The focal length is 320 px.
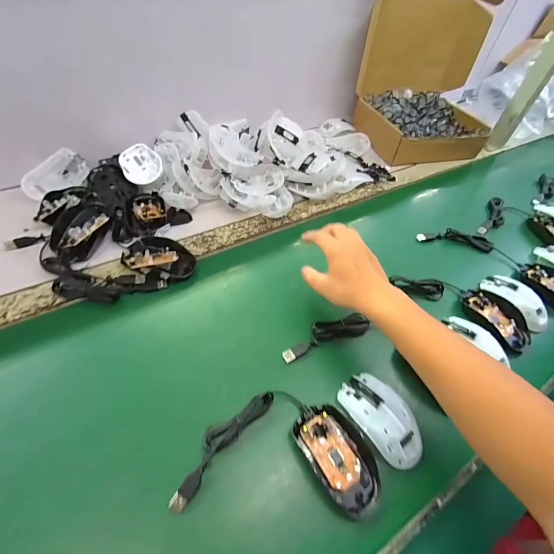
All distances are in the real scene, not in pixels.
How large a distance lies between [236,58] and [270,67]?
9.0cm

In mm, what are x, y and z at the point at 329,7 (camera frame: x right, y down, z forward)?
(128, -653, 775)

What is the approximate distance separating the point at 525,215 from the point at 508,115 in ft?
1.02

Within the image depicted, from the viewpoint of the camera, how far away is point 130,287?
434 mm

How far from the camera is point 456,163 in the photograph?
0.76 meters

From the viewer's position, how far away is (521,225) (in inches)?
25.22

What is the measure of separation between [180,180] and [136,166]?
10.5cm

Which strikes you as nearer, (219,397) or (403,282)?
(403,282)

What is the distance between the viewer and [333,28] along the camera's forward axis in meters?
0.80

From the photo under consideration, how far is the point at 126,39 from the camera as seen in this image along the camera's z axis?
624mm

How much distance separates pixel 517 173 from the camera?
2.619ft

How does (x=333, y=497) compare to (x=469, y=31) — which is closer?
(x=333, y=497)

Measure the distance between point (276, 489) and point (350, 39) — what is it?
3.342 ft

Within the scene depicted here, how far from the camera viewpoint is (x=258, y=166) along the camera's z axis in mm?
579

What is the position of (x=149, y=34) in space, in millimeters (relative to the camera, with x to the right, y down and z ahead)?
(-261, -497, 656)

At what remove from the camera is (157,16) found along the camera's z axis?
2.140ft

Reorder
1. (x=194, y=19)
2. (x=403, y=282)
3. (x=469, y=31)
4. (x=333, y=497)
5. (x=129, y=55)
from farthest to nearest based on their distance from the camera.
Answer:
(x=469, y=31), (x=194, y=19), (x=129, y=55), (x=403, y=282), (x=333, y=497)

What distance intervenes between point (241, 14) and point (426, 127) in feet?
1.70

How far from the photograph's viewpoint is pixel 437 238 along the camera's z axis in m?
0.59

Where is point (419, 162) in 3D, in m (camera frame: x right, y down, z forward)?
(0.337, -0.272, 0.757)

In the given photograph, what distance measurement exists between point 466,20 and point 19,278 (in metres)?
1.06

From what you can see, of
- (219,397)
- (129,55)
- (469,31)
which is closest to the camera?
(219,397)

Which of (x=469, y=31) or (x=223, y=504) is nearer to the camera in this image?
(x=223, y=504)
